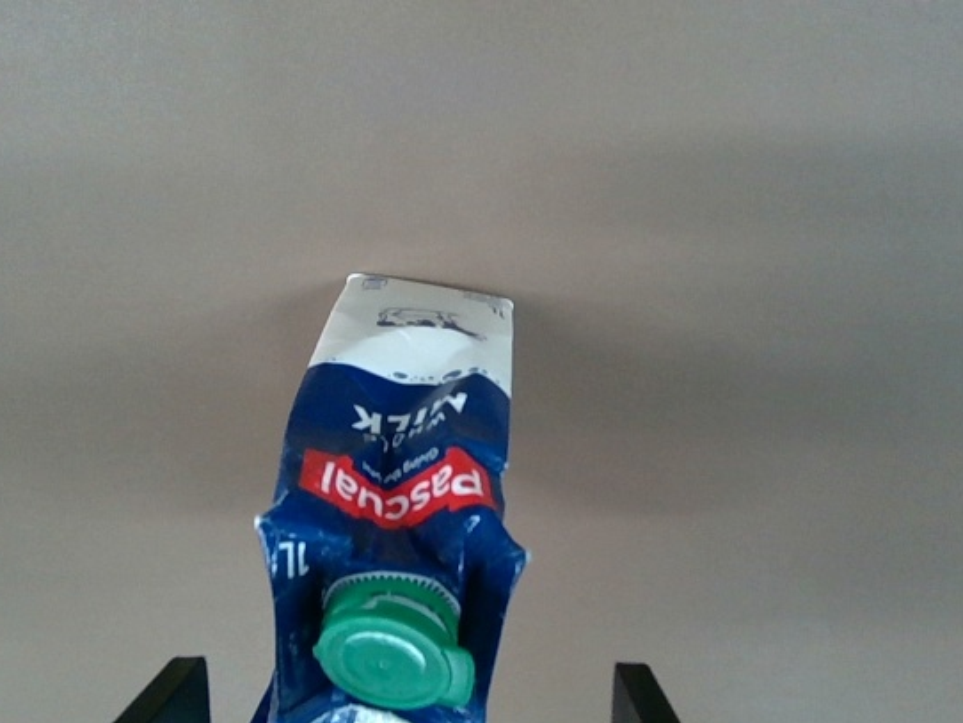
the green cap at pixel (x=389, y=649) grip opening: 0.029m
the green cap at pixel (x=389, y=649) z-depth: 0.143m
